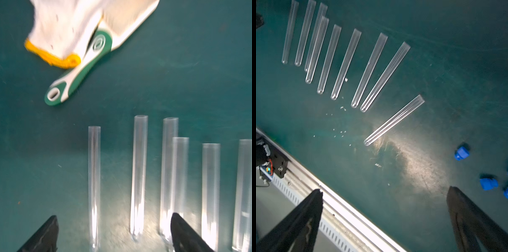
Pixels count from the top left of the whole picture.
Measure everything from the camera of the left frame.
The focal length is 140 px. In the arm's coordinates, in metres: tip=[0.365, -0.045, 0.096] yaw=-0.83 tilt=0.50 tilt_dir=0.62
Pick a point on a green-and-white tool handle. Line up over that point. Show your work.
Green-and-white tool handle: at (76, 73)
Where the gripper would land: (110, 176)
Gap right in the image ≈ -0.040 m
Gap up in the image ≈ 0.115 m
Image right, in the arm's axes = (cos(yaw), sin(yaw)) = (cos(-0.83), sin(-0.83)) = (0.675, -0.738)
Image up, in the arm's axes = (-sin(yaw), cos(yaw)) = (0.738, 0.675)
Move = gap right · image right + gap up · image up = -0.040 · (0.675, -0.738) + 0.115 · (0.738, 0.675) = (0.058, 0.107) m
Target = tip + move = (0.365, -0.045) + (0.058, 0.107) = (0.423, 0.062) m
Length of the move = √(0.058² + 0.107²) = 0.122 m
Lined up before the move (within 0.02 m)? 0.122 ≥ 0.02, so no
